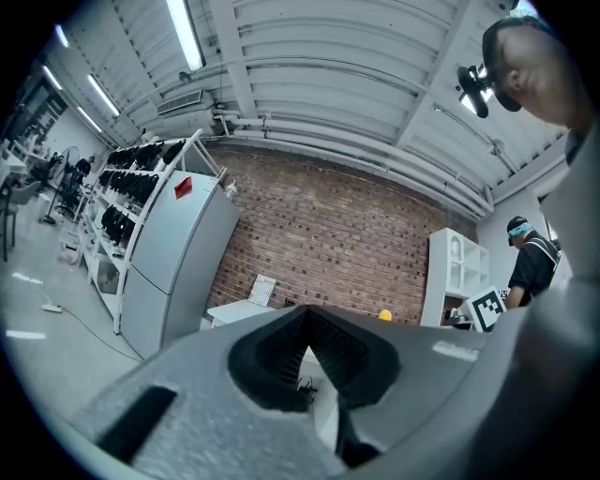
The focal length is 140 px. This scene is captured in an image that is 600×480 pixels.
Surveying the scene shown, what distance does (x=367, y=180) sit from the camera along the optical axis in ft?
5.218

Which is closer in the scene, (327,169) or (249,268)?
(249,268)

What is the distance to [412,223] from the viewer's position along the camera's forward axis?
1435mm

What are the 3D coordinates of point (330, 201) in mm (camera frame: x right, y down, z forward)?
(298, -388, 1496)

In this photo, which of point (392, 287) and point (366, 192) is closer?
point (392, 287)

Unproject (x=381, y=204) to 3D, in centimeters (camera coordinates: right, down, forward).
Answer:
(90.0, -36.9, 149.5)

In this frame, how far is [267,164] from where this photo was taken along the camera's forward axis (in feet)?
5.395

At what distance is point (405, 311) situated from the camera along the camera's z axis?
1.159 meters

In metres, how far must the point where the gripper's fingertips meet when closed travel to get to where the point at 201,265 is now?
1.182

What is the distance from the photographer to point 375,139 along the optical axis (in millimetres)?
1491

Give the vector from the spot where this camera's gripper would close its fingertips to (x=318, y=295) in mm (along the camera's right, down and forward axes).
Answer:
(130, 481, 1110)

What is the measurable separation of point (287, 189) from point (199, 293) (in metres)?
1.344

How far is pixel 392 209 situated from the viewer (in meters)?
1.480

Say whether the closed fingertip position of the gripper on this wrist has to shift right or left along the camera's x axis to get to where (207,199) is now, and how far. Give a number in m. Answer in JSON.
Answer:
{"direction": "left", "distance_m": 0.653}

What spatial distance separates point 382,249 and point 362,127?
58.61 inches

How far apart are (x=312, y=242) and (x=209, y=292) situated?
114.7cm

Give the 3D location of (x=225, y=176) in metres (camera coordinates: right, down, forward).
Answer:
(-0.985, -0.765, 1.592)

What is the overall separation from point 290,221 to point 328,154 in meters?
0.927

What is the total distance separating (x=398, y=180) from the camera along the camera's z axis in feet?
5.131

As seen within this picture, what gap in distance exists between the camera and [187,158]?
1.174 meters

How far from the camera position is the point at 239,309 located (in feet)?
2.814

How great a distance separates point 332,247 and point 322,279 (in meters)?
0.329

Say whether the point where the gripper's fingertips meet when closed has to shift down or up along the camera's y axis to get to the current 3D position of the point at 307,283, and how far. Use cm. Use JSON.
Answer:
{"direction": "down", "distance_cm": 37.4}

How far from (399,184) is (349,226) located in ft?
3.325
